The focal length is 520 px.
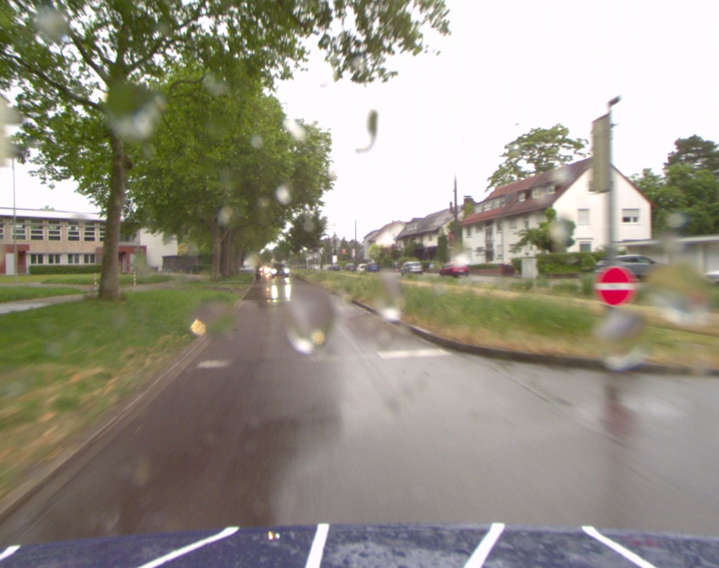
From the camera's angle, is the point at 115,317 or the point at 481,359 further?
the point at 115,317

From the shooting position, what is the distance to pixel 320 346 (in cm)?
1003

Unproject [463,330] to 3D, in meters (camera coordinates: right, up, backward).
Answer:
(1.89, -0.86, -9.87)

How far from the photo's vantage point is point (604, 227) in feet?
159

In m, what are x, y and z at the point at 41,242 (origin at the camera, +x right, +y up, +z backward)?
(-44.85, 5.74, -69.24)

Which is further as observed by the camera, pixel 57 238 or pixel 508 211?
pixel 57 238

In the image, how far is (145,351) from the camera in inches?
355

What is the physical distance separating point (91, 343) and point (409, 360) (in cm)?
559

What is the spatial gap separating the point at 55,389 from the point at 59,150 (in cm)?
1535

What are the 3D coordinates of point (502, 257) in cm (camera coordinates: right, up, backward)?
(1551, 305, -5868)

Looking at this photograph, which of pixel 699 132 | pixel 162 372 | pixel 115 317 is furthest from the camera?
pixel 699 132

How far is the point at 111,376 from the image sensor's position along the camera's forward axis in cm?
702

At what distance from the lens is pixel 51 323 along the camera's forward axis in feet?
36.7

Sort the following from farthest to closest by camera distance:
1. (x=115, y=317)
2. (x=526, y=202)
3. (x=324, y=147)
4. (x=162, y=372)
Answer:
(x=526, y=202), (x=324, y=147), (x=115, y=317), (x=162, y=372)

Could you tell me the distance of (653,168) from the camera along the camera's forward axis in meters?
76.6

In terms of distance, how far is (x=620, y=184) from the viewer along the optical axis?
159 ft

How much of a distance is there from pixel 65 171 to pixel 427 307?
54.9ft

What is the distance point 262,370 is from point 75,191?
3305 cm

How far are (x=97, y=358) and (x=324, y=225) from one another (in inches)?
1425

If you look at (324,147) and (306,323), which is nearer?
(306,323)

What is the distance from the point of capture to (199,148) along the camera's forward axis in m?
22.6

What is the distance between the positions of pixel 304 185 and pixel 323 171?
7.32 feet

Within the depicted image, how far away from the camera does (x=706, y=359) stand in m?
8.25
